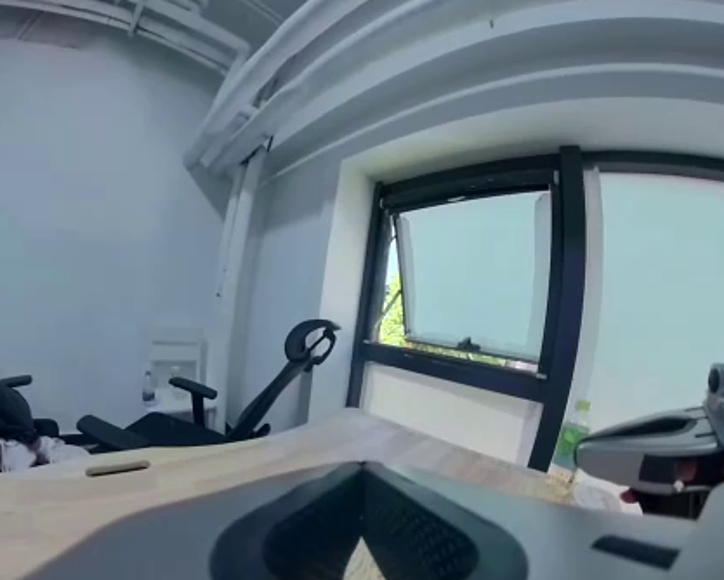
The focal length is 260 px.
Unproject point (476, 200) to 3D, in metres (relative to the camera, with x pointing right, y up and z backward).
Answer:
(0.518, 0.419, -1.143)

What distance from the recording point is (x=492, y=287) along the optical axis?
3.913ft

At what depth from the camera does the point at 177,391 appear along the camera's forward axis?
1.280 meters

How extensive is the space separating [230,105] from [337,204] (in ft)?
2.425

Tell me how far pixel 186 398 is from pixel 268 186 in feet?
4.784

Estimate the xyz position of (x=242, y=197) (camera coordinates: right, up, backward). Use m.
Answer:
(-0.704, 0.571, -1.474)

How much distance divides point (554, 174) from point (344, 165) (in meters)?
0.900

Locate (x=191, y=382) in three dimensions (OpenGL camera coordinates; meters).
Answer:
(-0.810, -0.416, -1.049)

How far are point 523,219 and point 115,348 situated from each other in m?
2.299

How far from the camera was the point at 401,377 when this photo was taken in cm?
117.7

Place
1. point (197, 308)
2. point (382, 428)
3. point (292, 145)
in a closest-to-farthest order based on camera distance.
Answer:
point (382, 428)
point (292, 145)
point (197, 308)

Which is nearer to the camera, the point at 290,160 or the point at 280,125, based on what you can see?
the point at 280,125

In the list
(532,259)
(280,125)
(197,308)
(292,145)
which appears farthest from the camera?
(197,308)

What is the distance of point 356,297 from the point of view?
4.281 feet

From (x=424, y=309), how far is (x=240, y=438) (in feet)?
3.710

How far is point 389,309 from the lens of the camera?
1466 millimetres

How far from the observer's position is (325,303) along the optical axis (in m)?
1.156

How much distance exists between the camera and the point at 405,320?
1.517 metres

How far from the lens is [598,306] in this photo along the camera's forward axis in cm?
72.5

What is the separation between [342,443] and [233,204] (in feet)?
5.132

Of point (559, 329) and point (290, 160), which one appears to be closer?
point (559, 329)

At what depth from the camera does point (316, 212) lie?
1.291m

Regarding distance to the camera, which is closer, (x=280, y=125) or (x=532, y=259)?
(x=532, y=259)
